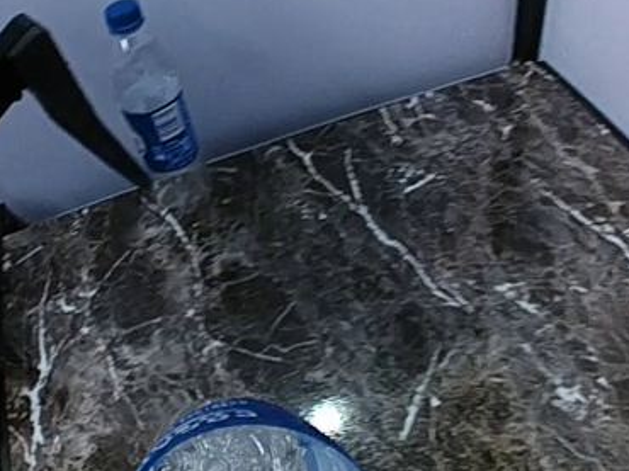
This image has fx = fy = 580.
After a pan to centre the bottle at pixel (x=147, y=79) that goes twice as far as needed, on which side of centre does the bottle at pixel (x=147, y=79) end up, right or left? right
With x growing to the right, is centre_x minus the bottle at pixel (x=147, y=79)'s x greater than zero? yes
